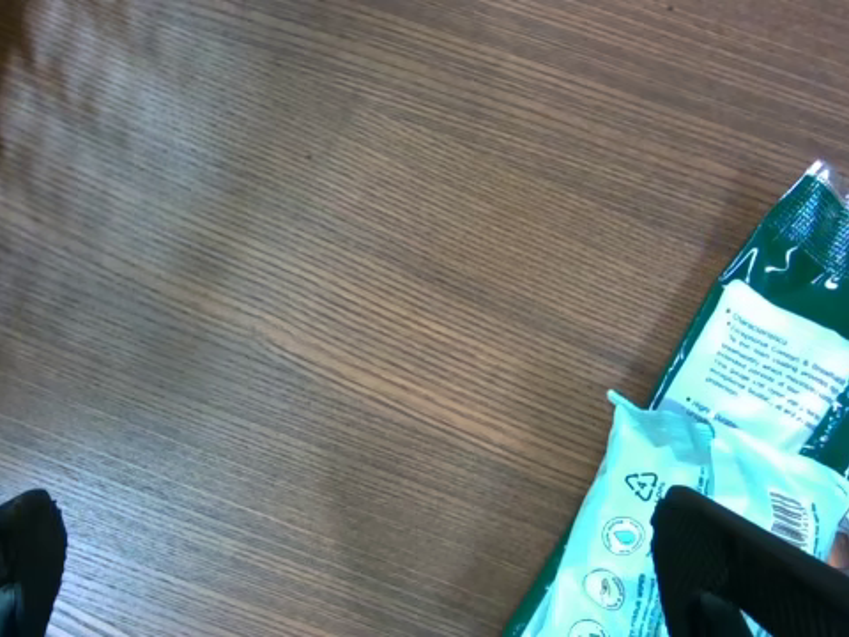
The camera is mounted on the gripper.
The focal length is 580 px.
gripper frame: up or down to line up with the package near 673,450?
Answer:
In the gripper's frame, pointing straight at the package near 673,450 requires the gripper to move down.
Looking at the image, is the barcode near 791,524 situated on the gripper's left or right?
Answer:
Relative to my fingers, the barcode near 791,524 is on my right.
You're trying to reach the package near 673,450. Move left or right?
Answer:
To bring the tool in line with the package near 673,450, nudge it right.
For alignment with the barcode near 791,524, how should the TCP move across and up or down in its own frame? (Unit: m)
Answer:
The in-plane displacement from the gripper axis to the barcode near 791,524 amounts to 0.138 meters right and 0.066 meters down.
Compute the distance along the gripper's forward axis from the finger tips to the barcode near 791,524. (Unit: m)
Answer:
The forward offset of the barcode near 791,524 from the gripper's fingertips along the gripper's axis is 0.064 meters.
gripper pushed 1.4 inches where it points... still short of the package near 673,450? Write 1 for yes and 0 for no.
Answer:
1
